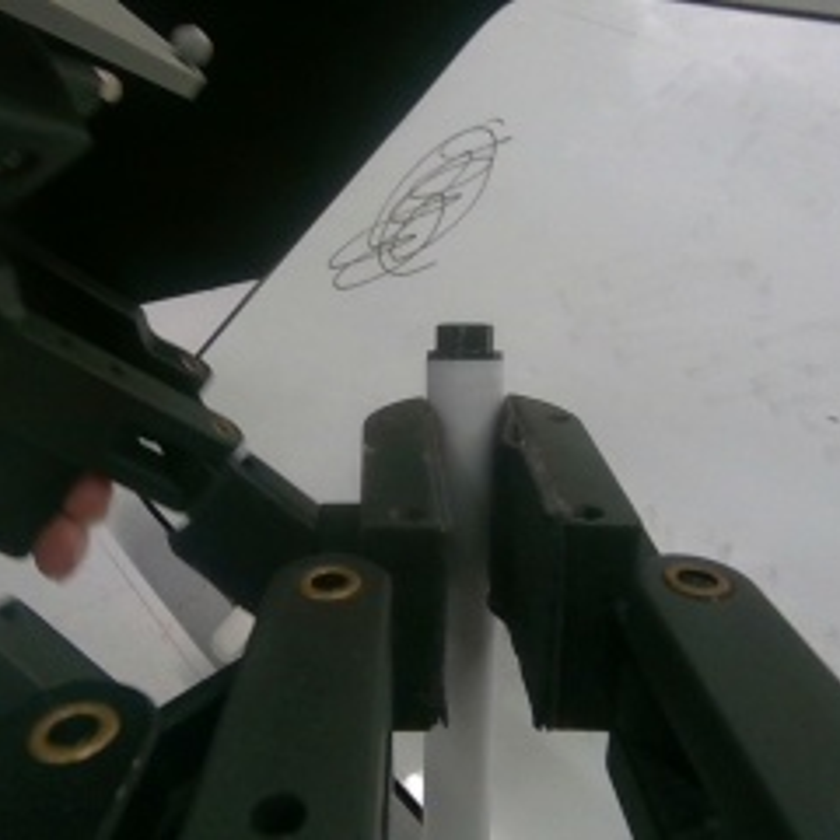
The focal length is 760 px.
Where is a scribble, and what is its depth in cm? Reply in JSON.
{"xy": [439, 194], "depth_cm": 31.9}
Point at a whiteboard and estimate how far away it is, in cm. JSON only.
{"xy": [778, 222], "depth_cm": 24.5}
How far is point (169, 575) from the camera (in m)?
0.317
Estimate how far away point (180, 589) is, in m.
0.310
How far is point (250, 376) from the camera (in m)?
0.319
